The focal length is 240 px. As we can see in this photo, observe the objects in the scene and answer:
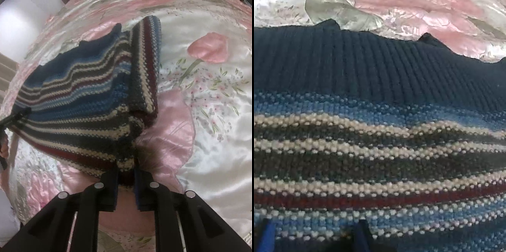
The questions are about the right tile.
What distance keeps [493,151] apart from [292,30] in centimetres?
19.7

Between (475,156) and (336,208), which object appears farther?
(475,156)

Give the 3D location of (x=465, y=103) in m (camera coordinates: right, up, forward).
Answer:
(0.077, 0.022, 0.205)

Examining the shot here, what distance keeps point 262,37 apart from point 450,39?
0.25 meters

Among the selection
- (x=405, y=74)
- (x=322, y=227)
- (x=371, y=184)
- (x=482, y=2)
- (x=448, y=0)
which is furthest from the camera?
(x=482, y=2)

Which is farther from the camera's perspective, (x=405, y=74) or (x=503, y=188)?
(x=405, y=74)

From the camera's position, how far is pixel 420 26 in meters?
0.31

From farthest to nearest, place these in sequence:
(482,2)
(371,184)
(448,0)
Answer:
(482,2), (448,0), (371,184)

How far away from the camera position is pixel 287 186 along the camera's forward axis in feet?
0.38

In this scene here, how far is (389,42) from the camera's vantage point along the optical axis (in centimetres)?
22.2

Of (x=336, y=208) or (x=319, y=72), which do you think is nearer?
(x=336, y=208)

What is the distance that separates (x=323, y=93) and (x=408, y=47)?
0.368 ft

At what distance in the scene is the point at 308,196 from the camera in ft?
0.38

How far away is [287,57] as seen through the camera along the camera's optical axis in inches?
6.58

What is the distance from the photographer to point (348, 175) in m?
0.13

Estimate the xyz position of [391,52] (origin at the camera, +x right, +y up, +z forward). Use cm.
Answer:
(1.3, 6.6, 21.1)

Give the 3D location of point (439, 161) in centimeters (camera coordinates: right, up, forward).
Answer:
(4.1, -2.3, 16.1)

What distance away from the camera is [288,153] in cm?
12.6

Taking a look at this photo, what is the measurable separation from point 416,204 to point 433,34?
0.834 ft

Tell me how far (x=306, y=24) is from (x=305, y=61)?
3.45 inches

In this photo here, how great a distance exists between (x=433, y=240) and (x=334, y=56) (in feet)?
0.49

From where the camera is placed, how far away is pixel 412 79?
0.645ft

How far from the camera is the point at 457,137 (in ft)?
0.57
